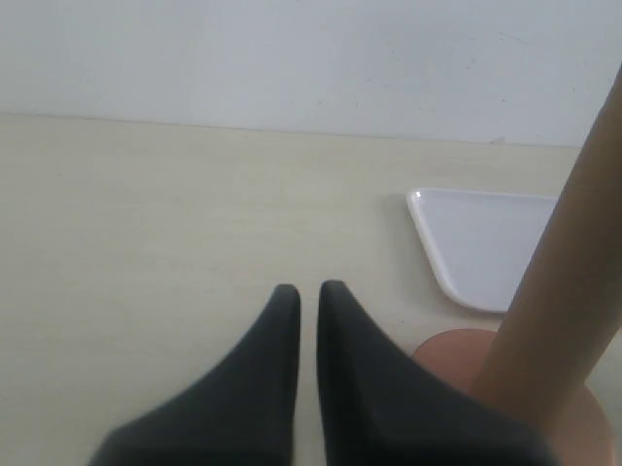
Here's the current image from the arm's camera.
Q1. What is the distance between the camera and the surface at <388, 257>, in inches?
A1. 18.0 in.

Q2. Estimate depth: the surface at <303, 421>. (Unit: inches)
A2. 12.0 in.

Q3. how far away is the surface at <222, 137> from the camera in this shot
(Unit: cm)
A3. 66.5 cm.

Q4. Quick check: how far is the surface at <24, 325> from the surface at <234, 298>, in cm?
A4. 15.2 cm.

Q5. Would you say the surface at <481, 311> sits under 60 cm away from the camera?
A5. Yes.

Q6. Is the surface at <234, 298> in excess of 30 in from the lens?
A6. No.

